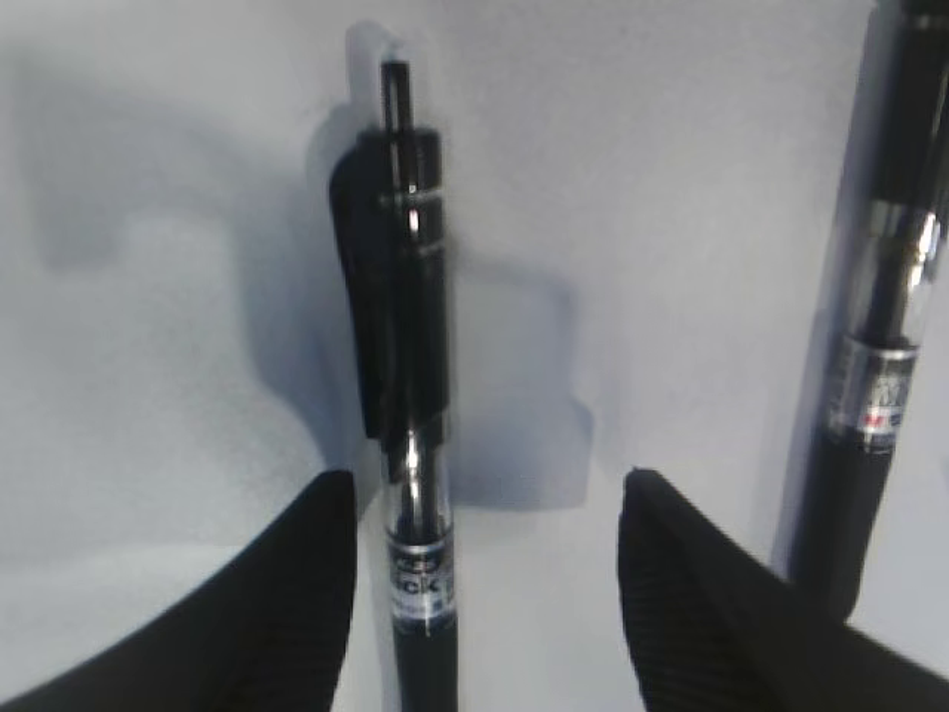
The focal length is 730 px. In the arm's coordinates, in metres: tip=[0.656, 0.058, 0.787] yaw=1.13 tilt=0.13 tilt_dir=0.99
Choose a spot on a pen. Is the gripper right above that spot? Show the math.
Pen: pixel (905, 221)
Going straight down, the gripper lands at: (480, 485)
Offset right in the image: about 0.066 m
Offset up in the image: about 0.048 m
Image right, in the arm's axes = (cos(yaw), sin(yaw)) = (cos(1.13), sin(1.13)) = (0.427, 0.904)
Image up, in the arm's axes = (-sin(yaw), cos(yaw)) = (-0.904, 0.427)
Move = offset right * image right + offset up * image up = 0.066 * (0.427, 0.904) + 0.048 * (-0.904, 0.427) = (-0.015, 0.080) m
New position = tip + move = (0.656, 0.058) + (-0.015, 0.080) = (0.641, 0.138) m
Distance to move = sqrt((-0.015)^2 + 0.080^2) = 0.081 m
Lined up (within 0.02 m)? 0.081 >= 0.02, so no
